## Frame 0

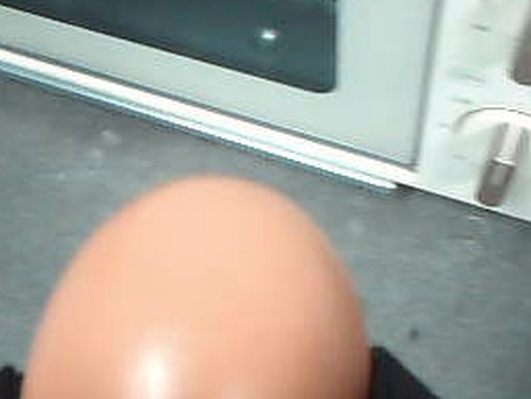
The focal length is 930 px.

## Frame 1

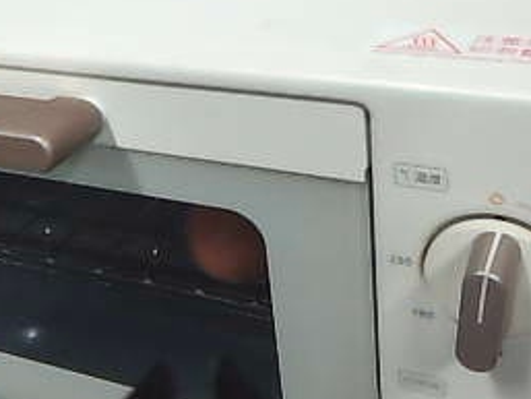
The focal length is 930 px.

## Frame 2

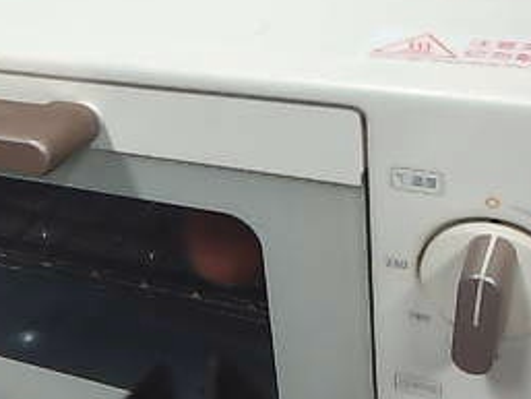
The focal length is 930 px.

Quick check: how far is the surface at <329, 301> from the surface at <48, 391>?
14.8 cm.

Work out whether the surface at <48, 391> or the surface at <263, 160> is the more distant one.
The surface at <48, 391>.

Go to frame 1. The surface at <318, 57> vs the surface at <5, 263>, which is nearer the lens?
The surface at <318, 57>.

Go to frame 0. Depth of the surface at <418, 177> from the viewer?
38.9 cm.

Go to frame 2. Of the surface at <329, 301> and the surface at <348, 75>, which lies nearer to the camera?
The surface at <348, 75>.

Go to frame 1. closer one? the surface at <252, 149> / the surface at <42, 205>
The surface at <252, 149>.

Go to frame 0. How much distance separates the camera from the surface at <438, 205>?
42.1 cm.

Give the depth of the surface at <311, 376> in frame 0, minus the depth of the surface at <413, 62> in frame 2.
-13.7 cm.

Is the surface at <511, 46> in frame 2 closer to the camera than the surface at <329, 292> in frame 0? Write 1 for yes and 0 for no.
0

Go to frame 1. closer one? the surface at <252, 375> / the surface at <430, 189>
The surface at <430, 189>.

